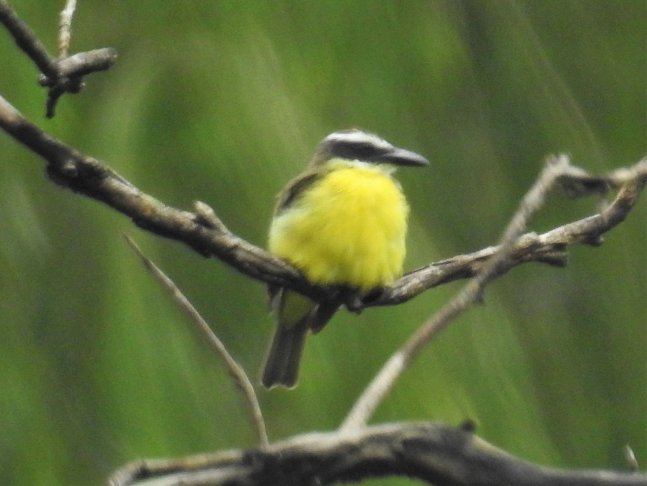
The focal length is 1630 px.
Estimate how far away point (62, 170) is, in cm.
113.8
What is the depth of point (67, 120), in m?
1.54
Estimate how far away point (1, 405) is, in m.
1.48
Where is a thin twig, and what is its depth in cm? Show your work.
Position in the image: (458, 301)
Edge pixels: (345, 431), (569, 163)
Size in pixels = √((569 - 345)² + (431 - 163)²) = 349 px
True size ≈ 23.0 cm
Distance from the camera = focal length · true size / size in pixels = 1630 · 23.0 / 349 = 107.4 cm
